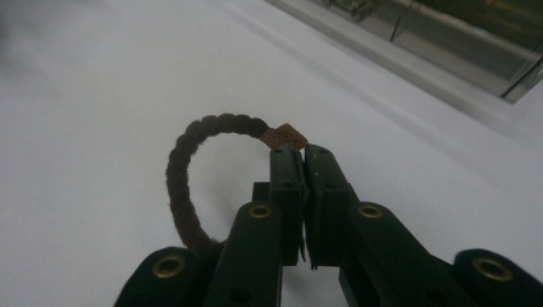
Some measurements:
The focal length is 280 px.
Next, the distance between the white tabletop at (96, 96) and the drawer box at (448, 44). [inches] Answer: 9.5
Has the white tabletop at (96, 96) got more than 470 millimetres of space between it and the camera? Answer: Nope
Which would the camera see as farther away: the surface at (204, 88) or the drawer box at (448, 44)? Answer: surface at (204, 88)
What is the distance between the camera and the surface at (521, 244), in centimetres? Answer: 14.9
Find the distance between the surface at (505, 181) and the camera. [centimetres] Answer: 16.7
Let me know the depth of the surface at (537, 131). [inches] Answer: 7.2
